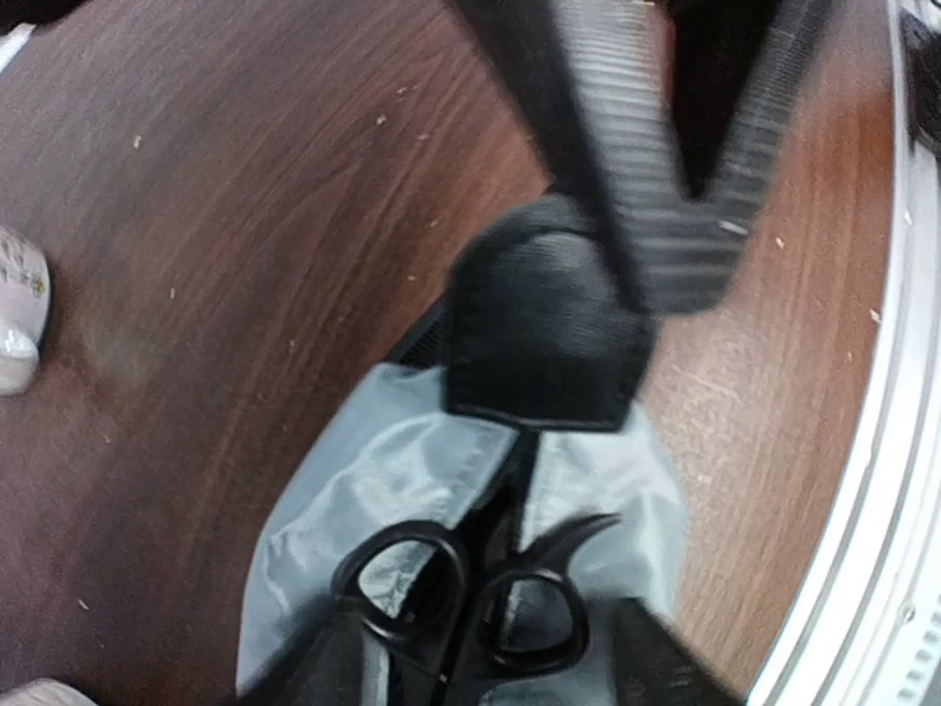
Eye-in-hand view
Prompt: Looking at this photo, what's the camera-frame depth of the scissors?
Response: about 82 millimetres

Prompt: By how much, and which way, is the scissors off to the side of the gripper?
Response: 8 millimetres to the left

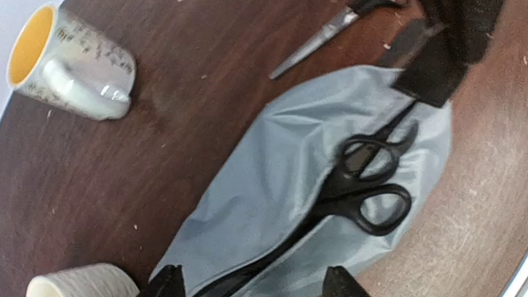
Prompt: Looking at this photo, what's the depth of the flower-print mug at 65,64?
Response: about 221 millimetres

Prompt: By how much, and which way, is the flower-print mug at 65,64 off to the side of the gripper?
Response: 161 millimetres to the left

